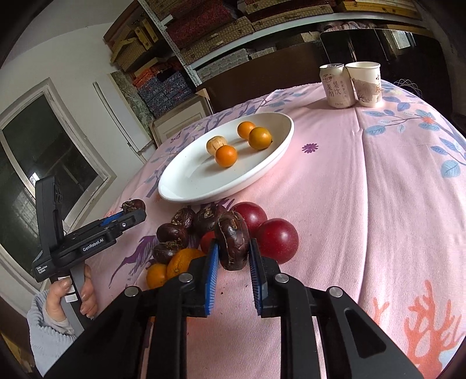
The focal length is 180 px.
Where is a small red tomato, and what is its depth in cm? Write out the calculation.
Location: (277, 237)
Opposite edges: (257, 229), (297, 249)
Apparent span = sqrt((297 - 257)**2 + (249 - 229)**2) = 45 px
Actual span ~ 3.6 cm
Depth = focal length * actual span / apparent span = 180 * 3.6 / 45 = 14.4 cm
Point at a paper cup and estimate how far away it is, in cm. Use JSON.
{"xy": [364, 74], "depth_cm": 19.1}
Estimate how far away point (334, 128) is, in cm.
24.5
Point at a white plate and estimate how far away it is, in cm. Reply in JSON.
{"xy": [193, 178], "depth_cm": 32.2}
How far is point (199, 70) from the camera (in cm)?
105.4
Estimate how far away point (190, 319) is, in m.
0.141
